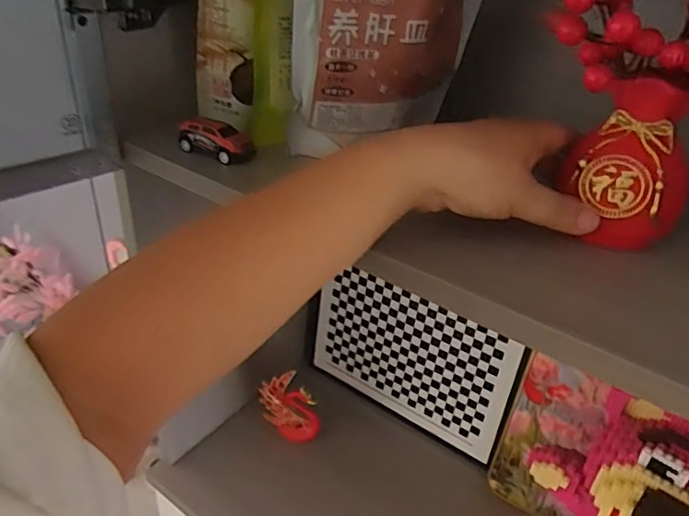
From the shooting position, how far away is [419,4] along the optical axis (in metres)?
0.406

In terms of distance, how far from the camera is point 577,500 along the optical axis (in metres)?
0.537

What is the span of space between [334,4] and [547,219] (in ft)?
0.669

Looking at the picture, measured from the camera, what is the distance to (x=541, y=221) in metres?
0.341

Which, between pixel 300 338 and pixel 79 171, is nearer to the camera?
pixel 79 171

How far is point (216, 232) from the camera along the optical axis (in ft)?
1.010

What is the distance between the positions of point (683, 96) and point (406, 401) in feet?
1.745

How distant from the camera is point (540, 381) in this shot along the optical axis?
0.609m

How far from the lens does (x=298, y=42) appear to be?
1.316ft

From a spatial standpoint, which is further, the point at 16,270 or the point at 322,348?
the point at 16,270

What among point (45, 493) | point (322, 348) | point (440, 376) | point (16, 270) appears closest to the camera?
point (45, 493)

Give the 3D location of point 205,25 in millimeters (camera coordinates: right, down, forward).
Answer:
(-109, -183, 444)

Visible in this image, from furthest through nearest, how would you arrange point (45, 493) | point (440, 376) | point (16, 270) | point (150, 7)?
point (16, 270) → point (440, 376) → point (150, 7) → point (45, 493)

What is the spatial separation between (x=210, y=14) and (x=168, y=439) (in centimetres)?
49.4

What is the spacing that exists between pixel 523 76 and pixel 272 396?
1.568ft

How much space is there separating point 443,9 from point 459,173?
7.13 inches

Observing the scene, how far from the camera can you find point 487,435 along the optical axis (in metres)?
0.694

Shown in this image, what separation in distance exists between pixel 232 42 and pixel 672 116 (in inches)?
12.71

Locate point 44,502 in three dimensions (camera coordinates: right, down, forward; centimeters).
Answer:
(-12.3, 10.1, 23.2)

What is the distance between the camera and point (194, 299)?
304 millimetres

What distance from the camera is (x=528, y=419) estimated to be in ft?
2.076

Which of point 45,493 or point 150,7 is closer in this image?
point 45,493

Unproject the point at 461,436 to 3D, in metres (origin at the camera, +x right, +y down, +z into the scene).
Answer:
(0.149, 0.228, 0.721)
